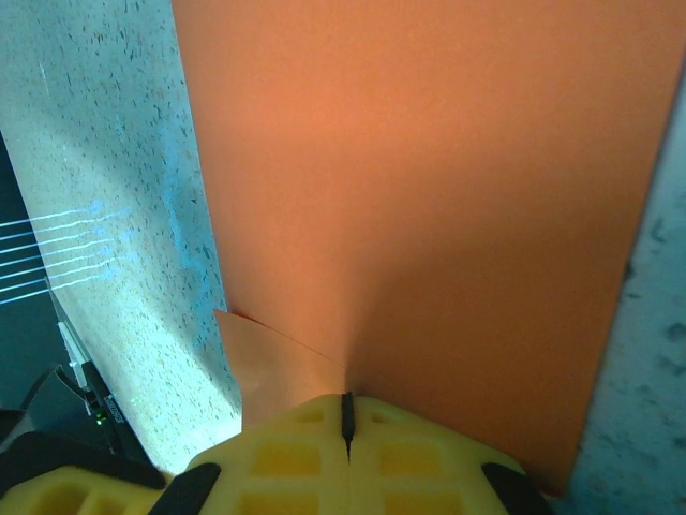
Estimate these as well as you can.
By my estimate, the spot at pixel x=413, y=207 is 2.6 inches from the camera.
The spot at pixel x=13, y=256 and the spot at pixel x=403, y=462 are 27.1 inches apart.
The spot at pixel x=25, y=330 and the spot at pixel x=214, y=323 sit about 25.5 inches from each other.
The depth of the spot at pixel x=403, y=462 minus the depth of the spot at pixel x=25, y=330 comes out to -21.7 inches.
